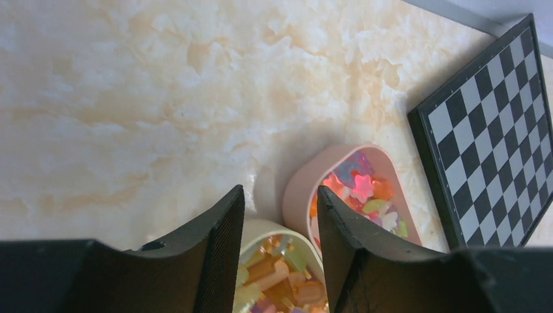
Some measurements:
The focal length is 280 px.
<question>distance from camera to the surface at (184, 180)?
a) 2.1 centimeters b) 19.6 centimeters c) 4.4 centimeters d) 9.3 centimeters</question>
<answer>b</answer>
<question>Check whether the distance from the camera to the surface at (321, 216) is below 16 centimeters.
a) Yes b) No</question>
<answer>a</answer>
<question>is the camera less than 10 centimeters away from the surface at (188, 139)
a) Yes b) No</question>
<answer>b</answer>
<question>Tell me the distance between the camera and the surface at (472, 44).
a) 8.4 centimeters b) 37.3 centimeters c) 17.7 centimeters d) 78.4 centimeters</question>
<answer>b</answer>
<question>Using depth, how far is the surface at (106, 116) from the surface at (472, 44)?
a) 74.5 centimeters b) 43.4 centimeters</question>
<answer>b</answer>
